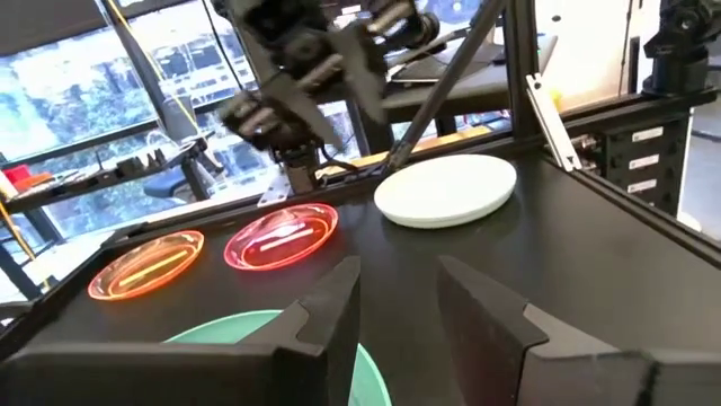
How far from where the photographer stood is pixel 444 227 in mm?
428

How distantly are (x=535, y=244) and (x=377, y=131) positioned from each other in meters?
0.629

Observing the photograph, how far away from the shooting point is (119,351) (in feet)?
0.114

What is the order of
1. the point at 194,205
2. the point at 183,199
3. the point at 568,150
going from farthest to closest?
the point at 183,199
the point at 194,205
the point at 568,150

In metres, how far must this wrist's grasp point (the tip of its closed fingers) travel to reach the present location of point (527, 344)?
0.053

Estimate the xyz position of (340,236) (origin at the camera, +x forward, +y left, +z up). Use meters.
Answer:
(0.472, 0.029, -0.038)

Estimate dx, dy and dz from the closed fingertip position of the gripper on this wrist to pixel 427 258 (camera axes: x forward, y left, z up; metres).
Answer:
(0.273, -0.057, -0.035)

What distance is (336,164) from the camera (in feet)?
2.013

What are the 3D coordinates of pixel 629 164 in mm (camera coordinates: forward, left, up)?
(564, -414, 67)

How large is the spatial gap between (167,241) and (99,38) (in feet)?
10.313

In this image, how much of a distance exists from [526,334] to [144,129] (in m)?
3.557

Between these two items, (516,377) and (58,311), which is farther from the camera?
(58,311)

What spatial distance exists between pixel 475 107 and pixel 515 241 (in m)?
0.499

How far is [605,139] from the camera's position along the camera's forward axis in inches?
21.68

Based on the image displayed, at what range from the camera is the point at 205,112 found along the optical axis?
2985mm

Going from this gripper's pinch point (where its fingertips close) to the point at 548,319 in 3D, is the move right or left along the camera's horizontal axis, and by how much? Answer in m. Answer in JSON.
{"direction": "right", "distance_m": 0.024}

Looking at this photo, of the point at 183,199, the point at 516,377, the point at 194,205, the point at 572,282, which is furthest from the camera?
the point at 183,199

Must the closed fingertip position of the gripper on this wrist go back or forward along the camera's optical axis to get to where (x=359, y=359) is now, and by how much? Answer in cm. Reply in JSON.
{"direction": "forward", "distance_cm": 12.5}

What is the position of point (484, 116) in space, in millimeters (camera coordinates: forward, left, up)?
(845, -282, 209)

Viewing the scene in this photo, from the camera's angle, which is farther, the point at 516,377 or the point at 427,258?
the point at 427,258

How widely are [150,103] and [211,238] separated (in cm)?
299.8

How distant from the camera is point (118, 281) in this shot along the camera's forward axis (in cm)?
50.5

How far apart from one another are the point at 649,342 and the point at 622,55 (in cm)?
306.6

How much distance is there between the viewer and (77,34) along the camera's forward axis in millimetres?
2740

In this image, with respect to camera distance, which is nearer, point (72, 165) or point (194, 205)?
point (194, 205)

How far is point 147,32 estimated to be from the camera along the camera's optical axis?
2796 mm

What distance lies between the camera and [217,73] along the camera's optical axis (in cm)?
289.6
